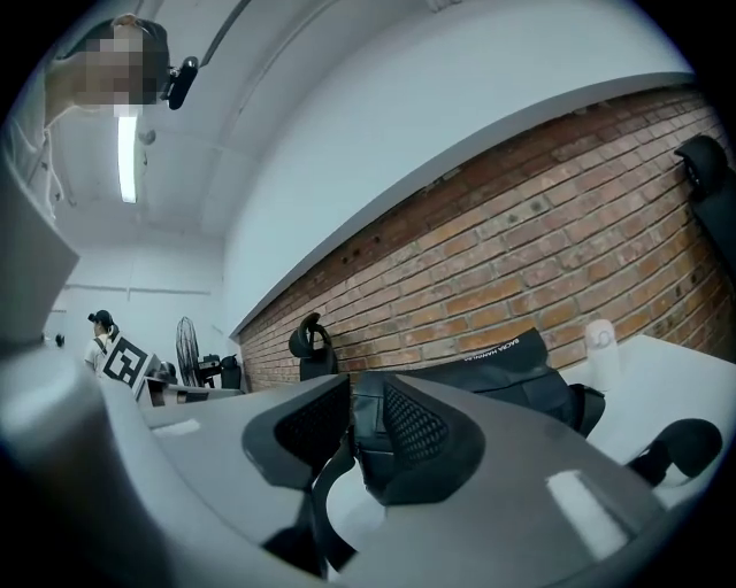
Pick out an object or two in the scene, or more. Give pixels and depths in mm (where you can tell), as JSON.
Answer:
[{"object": "brick wall", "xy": [518, 230], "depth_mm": 389}, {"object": "white tabletop", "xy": [673, 378]}, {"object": "small white container", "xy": [598, 343]}, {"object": "black bag", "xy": [506, 374], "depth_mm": 167}]

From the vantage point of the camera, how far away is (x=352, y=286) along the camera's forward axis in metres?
0.767

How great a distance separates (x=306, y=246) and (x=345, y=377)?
30.01 inches

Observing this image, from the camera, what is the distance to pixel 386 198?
1.781 feet

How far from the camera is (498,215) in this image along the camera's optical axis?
16.62 inches

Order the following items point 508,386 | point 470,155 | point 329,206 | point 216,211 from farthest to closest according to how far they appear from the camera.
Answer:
1. point 216,211
2. point 329,206
3. point 470,155
4. point 508,386

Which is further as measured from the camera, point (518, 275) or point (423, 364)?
point (423, 364)

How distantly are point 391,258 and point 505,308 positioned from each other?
41.6 centimetres

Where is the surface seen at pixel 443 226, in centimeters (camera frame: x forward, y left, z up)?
(53.0, -24.7, 21.5)

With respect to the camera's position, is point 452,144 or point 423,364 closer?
point 452,144

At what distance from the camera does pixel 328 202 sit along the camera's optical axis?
0.684 m

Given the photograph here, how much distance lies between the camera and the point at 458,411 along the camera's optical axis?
59mm

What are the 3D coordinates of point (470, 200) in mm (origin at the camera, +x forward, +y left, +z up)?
(471, -327, 293)

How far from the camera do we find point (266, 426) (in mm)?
48

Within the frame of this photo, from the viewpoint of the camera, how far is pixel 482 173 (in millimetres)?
442

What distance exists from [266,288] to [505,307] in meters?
1.235

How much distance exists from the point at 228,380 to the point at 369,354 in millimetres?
2129

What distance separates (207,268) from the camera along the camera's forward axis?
6.866 ft
